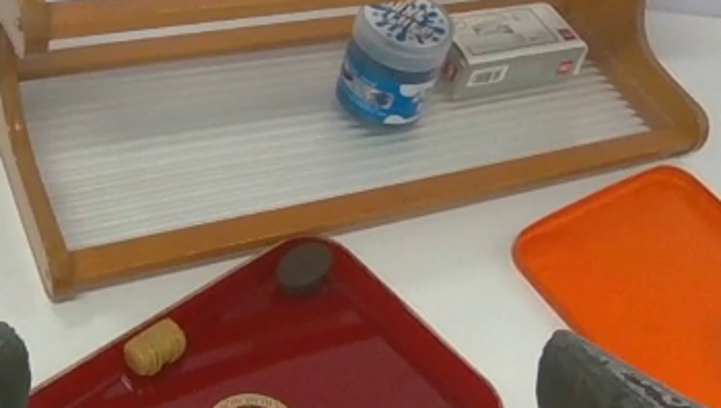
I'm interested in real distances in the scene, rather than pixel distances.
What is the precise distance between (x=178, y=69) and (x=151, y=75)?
2.1 centimetres

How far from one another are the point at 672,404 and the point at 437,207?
19.24 inches

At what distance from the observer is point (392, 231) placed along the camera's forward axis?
57.8cm

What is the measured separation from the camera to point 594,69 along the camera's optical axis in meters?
0.744

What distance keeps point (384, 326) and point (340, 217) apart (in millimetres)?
77

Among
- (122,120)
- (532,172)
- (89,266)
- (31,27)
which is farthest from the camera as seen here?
(532,172)

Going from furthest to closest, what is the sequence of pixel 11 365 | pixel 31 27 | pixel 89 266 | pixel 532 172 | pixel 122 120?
pixel 532 172, pixel 122 120, pixel 89 266, pixel 31 27, pixel 11 365

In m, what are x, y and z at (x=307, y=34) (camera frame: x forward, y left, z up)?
(0.674, 0.040, 0.127)

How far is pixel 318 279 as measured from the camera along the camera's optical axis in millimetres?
518

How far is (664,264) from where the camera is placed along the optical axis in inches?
24.27

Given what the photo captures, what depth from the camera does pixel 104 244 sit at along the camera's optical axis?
513 mm

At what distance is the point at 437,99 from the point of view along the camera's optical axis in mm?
670

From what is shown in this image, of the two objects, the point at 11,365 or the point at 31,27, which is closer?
the point at 11,365

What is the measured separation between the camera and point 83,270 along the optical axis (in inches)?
18.69

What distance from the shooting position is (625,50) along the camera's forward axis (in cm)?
72.8

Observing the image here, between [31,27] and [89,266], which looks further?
[89,266]

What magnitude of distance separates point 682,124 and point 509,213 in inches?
7.06

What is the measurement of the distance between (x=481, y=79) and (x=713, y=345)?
0.792 feet

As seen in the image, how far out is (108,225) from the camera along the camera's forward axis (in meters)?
0.523

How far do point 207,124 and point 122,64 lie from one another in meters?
0.078

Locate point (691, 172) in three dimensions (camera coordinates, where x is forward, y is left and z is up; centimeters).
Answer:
(69.5, -25.3, 2.4)

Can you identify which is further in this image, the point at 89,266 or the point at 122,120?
the point at 122,120

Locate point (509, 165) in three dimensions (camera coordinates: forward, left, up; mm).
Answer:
(622, -102, 26)
